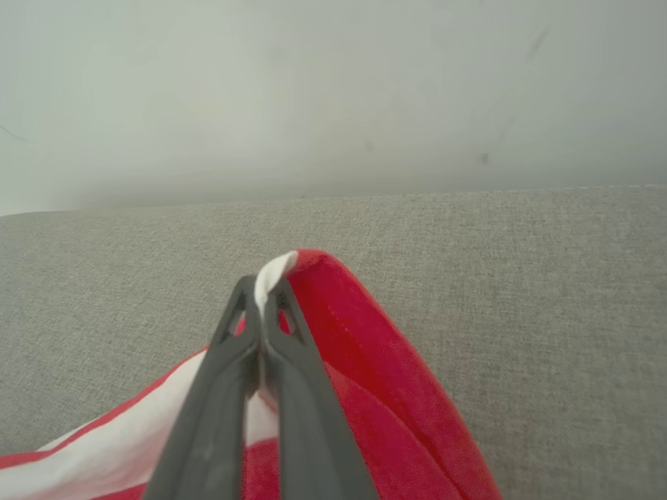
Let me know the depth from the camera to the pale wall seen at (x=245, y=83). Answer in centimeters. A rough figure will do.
25 cm

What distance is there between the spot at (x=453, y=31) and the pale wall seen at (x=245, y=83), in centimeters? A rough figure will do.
13 cm

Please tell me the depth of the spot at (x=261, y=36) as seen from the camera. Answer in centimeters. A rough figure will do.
22 cm

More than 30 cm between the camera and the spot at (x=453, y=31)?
no

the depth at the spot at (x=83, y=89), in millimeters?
270 mm

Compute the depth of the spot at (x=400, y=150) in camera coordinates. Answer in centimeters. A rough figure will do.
27 cm

